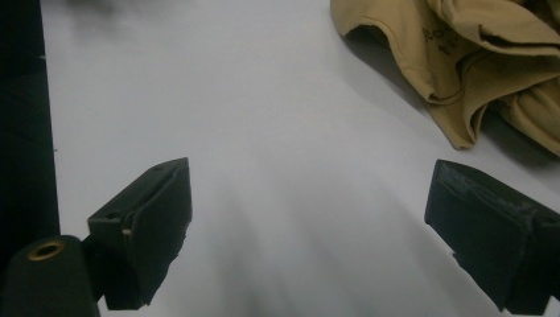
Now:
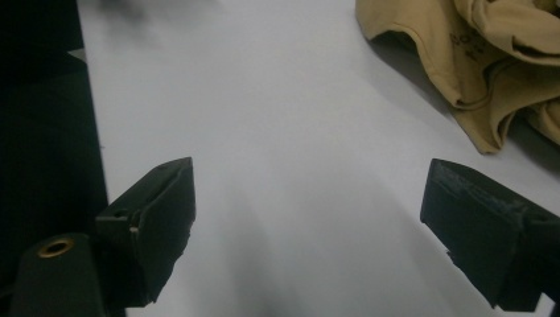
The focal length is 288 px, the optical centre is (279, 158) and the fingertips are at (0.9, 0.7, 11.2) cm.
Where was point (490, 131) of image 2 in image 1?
[464, 125]
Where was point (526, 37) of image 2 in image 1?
[494, 27]
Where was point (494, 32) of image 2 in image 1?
[462, 22]
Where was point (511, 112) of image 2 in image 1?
[483, 106]
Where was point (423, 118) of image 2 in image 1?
[397, 114]
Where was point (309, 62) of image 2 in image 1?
[282, 59]
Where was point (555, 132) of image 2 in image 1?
[526, 125]
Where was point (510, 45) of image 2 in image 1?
[477, 34]
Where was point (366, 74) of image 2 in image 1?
[340, 71]
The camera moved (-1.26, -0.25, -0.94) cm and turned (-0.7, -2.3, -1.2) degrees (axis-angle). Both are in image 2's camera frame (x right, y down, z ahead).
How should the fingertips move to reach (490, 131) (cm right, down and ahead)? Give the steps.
In image 1: (464, 125)
Lens distortion: small
Without the rotation = (464, 125) rotated by (0.7, 2.3, 1.2) degrees = (482, 125)
Parallax in x = 482 − 490 = -8 px, too small to triangulate
Estimated depth ≈ 18.4 cm
Right of the camera = (x − centre x) × depth ÷ focal length = (490 − 279) × 18.4 ÷ 288 = 13.5 cm
Down from the camera = (y − centre y) × depth ÷ focal length = (131 − 158) × 18.4 ÷ 288 = -1.7 cm
Offset = (right, down, depth) − fingertips = (13.5, -1.7, 18.4) − (0.9, 0.7, 11.2) = (12.6, -2.4, 7.2) cm
Would closing now pinch that exact spot? no
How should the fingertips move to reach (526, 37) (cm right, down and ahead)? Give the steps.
In image 1: (494, 27)
Lens distortion: small
Without the rotation = (494, 27) rotated by (0.7, 2.3, 1.2) degrees = (517, 23)
Parallax in y = 23 − 37 = -14 px
Pixels from centre = 23 − 158 = -135 px
Depth = (focal length × move down − pixels from centre × move ahead) ÷ parallax = (288 × (-0.25) − (-135) × (-0.94)) ÷ (-14) = (-72 − 126.9) ÷ (-14) = -198.9 ÷ (-14) = 14.2 cm
Right of the camera = (x − centre x) × depth ÷ focal length = (526 − 279) × 14.2 ÷ 288 = 12.2 cm
Down from the camera = (y − centre y) × depth ÷ focal length = (37 − 158) × 14.2 ÷ 288 = -6.0 cm
Offset = (right, down, depth) − fingertips = (12.2, -6.0, 14.2) − (0.9, 0.7, 11.2) = (11.3, -6.7, 3.0) cm
Would closing now pinch that exact spot? no
